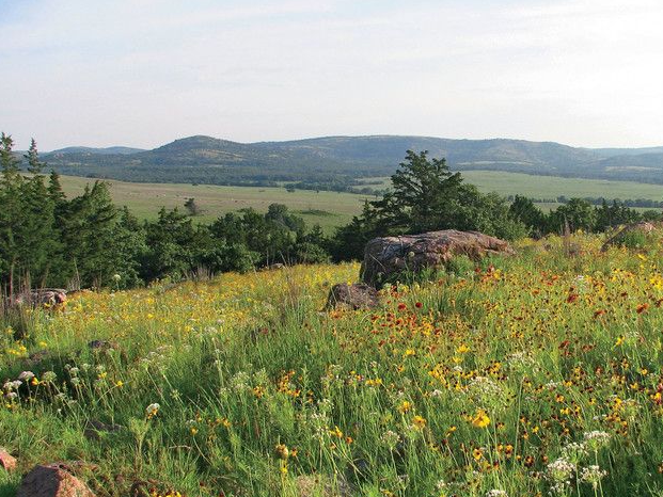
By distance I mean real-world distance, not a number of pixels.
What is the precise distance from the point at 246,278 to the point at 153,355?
13.2 meters

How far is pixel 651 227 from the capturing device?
1382cm

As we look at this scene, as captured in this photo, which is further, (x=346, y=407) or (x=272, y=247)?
(x=272, y=247)

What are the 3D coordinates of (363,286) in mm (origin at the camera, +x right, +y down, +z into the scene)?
(521, 609, 10042)

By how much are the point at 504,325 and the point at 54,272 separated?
44.2 m

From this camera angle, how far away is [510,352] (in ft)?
17.4

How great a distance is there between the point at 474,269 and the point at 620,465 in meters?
7.39

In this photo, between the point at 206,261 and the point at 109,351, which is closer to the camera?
the point at 109,351

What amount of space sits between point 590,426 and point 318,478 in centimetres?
163

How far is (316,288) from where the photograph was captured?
38.8 ft

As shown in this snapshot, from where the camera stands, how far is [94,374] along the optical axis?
684 cm

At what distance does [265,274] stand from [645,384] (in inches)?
544

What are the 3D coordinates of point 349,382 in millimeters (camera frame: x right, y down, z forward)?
(140, 1012, 4728)

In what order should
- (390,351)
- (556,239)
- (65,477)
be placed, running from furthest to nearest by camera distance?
1. (556,239)
2. (390,351)
3. (65,477)

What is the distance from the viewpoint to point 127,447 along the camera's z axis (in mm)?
4603

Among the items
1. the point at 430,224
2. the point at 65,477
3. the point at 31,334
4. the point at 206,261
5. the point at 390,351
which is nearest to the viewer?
the point at 65,477

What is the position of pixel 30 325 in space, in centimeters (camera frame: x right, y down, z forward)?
(-436, 113, 941)

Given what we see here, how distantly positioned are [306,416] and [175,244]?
4521 cm

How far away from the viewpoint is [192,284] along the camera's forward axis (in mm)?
18494

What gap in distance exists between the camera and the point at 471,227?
3718 centimetres

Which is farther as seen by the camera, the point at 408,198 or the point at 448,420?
the point at 408,198

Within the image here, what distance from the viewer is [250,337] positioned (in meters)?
6.71

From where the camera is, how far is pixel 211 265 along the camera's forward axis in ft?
120
